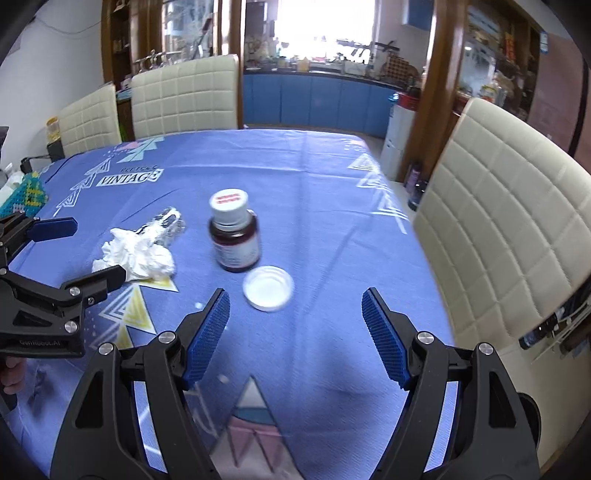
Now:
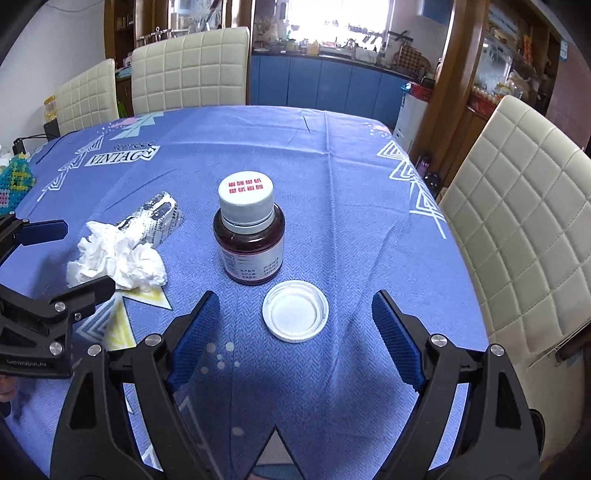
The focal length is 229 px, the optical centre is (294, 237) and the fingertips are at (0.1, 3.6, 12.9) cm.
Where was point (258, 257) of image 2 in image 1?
[240, 248]
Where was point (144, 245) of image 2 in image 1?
[158, 245]
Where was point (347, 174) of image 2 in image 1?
[319, 186]
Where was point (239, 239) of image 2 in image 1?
[225, 235]
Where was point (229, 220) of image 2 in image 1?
[218, 222]
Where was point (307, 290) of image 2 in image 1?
[278, 274]
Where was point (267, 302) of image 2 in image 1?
[247, 282]
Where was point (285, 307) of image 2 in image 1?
[260, 285]
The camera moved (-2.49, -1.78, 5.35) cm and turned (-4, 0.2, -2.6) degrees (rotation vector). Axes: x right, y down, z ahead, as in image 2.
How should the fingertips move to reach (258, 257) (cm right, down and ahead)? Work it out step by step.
Match in image 1: (240, 248)
Lens distortion: small
With the camera's turn undone = (240, 248) rotated by (4, -0.2, 2.6) degrees = (239, 230)
Parallax in y = 230 - 257 = -27 px
Pixels from centre = 230 - 237 = -7 px
Depth = (focal length * move down - pixels from centre * move ahead) / parallax = (229 * (-1.78) - (-7) * 5.35) / (-27) = (-407.62 - (-37.45)) / (-27) = -370.17 / (-27) = 13.7 cm
Right of the camera = (x - centre x) * depth / focal length = (258 - 294) * 13.7 / 229 = -2.2 cm
Down from the camera = (y - centre y) * depth / focal length = (257 - 237) * 13.7 / 229 = 1.2 cm
Offset = (right, down, depth) - fingertips = (-2.2, 1.2, 13.7) - (0.1, 3.6, 12.9) = (-2.3, -2.4, 0.8) cm
Is that point where the fingertips would close? no
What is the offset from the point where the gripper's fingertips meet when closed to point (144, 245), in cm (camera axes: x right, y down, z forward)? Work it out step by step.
Match in image 1: (158, 245)
Lens distortion: too large to triangulate
Depth ~ 13.8 cm
Right of the camera ~ -10.7 cm
Down from the camera ~ 0.6 cm
Offset = (right, down, depth) - fingertips = (-10.7, 0.6, 13.8) - (0.1, 3.6, 12.9) = (-10.8, -3.0, 0.9) cm
Is that point where the fingertips would close? no
